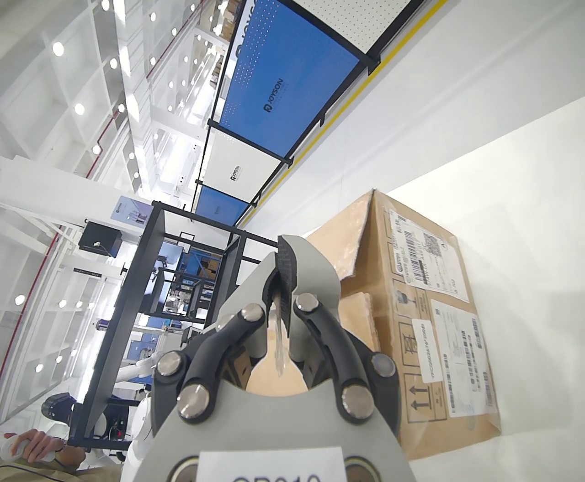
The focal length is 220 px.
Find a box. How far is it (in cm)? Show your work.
Position in the image: (389, 255)
Endpoints: (364, 194), (465, 446)
Size in pixels = √((465 − 364)² + (446 − 194)²) = 271 px
Physical size ≈ 23.7 cm
Depth = focal length × physical size / size in pixels = 220 × 23.7 / 271 = 19.2 cm
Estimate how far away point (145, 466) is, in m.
0.05
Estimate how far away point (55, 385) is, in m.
3.92
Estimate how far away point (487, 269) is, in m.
0.25
